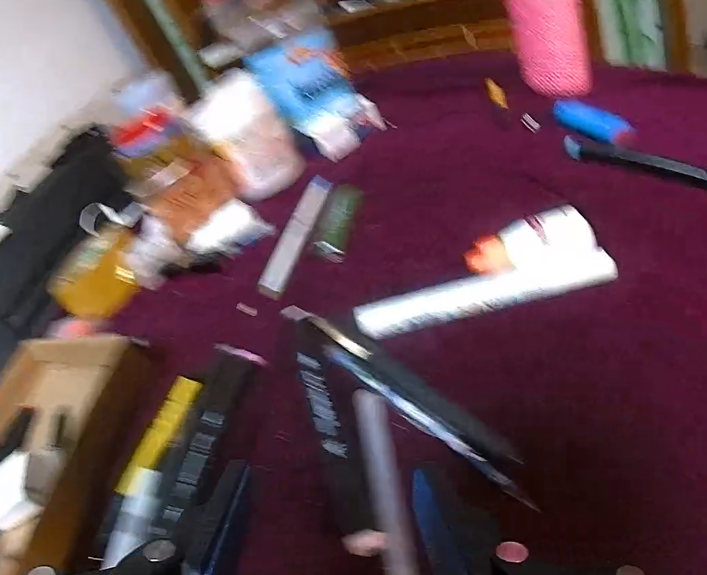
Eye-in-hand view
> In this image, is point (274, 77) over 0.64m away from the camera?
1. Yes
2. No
2
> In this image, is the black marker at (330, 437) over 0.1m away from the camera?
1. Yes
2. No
1
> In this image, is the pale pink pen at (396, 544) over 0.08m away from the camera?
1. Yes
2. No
1
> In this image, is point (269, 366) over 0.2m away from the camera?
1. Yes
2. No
1
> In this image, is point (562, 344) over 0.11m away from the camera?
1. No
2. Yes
2
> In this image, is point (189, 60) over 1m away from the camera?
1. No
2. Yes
2
